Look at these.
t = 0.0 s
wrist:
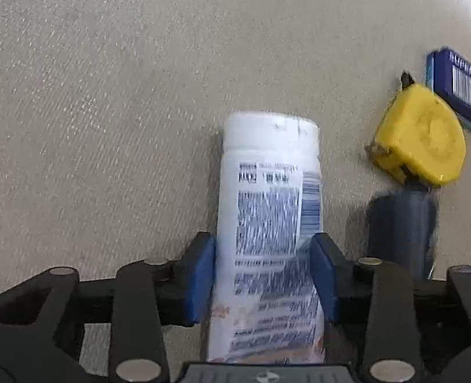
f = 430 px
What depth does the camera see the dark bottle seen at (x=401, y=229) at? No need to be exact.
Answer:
17 cm
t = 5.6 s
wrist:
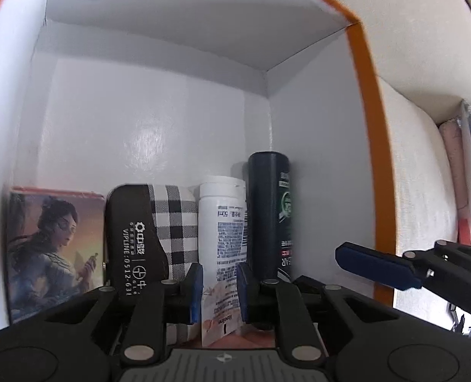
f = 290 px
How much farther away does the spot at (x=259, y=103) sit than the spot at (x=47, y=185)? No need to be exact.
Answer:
12 cm
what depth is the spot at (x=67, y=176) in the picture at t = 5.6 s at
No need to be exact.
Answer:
17 cm
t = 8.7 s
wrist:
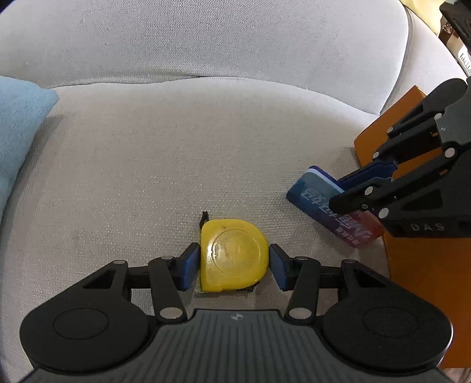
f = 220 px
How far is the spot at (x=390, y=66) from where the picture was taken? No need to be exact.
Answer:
37 cm
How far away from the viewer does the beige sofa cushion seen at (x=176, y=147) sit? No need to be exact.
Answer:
23 cm
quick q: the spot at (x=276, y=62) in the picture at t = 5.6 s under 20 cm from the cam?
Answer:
no
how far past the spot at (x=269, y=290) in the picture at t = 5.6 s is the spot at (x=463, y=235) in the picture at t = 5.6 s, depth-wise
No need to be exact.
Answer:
48 cm
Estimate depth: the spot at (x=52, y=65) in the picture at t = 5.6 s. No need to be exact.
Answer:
17 cm
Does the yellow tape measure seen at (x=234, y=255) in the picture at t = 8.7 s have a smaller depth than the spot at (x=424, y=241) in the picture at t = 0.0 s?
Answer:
yes
